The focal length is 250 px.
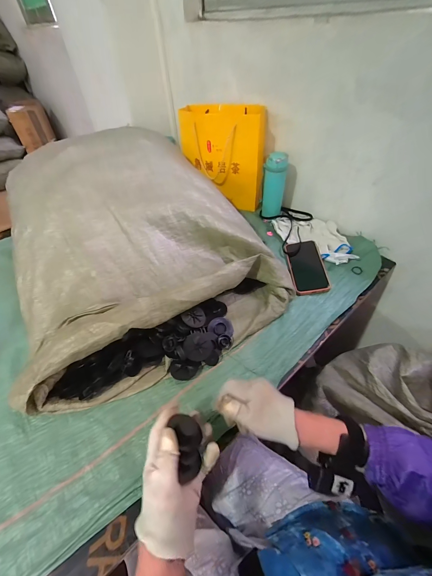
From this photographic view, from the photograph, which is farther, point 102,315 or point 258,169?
point 258,169

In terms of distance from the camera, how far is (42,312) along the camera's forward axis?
48.5 cm

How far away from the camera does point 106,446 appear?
0.385 meters

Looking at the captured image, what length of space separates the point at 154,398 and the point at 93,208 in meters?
0.401

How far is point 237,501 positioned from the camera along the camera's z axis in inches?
17.57

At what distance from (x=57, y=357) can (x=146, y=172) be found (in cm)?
41.2

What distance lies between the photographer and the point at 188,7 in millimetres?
728

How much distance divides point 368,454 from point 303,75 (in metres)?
0.723

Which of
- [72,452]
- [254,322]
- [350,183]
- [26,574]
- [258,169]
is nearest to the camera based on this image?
[26,574]

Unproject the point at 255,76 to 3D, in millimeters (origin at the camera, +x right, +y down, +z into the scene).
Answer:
(107, -568, 676)

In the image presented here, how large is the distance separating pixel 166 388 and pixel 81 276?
0.268 meters

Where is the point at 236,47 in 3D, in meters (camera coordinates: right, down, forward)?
(0.056, -0.649, 0.680)

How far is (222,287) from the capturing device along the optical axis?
0.495 m

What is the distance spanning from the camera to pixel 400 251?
1.902ft

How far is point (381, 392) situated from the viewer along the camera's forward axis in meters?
0.485

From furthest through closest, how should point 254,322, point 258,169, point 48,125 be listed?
point 48,125 > point 258,169 > point 254,322

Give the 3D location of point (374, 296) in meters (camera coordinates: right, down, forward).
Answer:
(0.441, 0.023, 0.702)

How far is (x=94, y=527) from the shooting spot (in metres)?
0.321

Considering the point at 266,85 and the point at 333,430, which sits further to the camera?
the point at 266,85

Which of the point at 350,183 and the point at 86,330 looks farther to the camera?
the point at 350,183

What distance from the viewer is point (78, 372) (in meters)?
0.447

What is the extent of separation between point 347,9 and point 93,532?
0.918 m

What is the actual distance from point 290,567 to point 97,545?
0.771 ft
